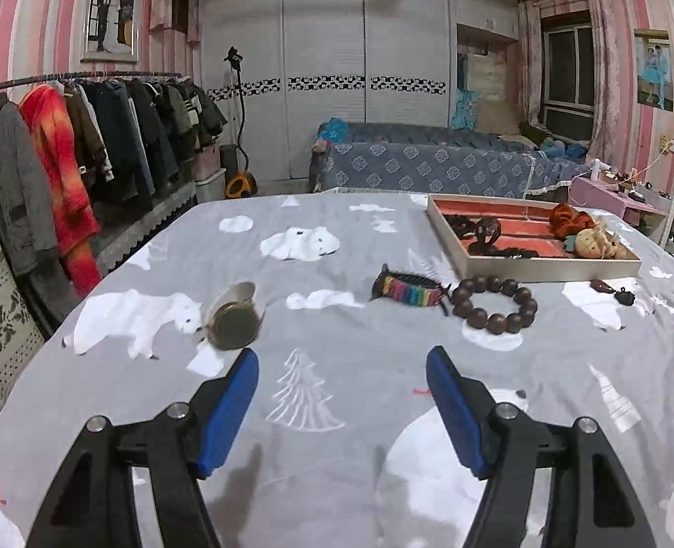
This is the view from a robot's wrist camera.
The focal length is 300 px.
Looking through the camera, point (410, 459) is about 0.5 ft away.
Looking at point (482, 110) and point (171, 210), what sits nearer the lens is point (171, 210).
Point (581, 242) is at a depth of 1.2 ft.
